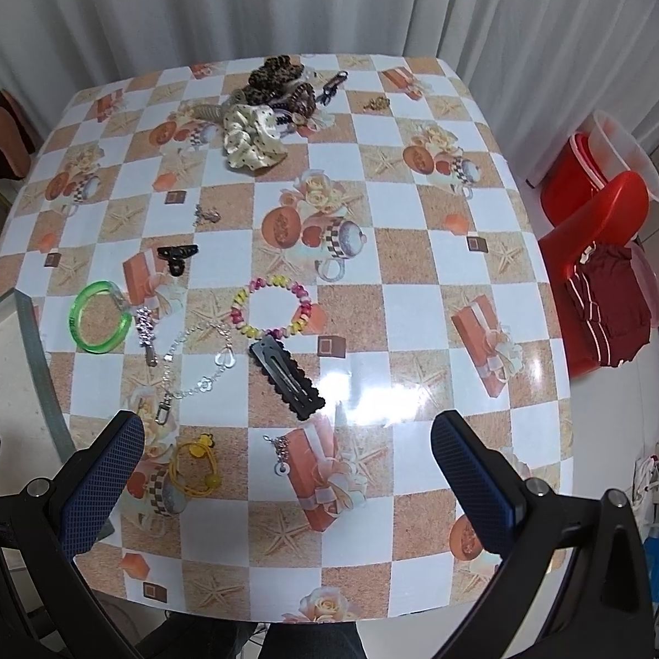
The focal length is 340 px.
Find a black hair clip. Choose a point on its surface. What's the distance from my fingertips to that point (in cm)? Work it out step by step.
Where the fingertips would meet: pixel (289, 412), depth ≈ 12.9 cm
Black hair clip: pixel (287, 378), depth ≈ 29.1 cm
Ahead = object depth − fingertip depth = 29.1 − 12.9 = 16.2 cm
Right of the fingertips ≈ 0.0 cm
Down from the fingertips ≈ 1.5 cm
Straight-line distance = √(ahead² + right² + down²) = √(16.2² + 0.0² + 1.5²) = 16.3 cm
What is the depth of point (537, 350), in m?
0.285
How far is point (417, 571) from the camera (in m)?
0.231
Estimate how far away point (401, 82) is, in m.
0.429
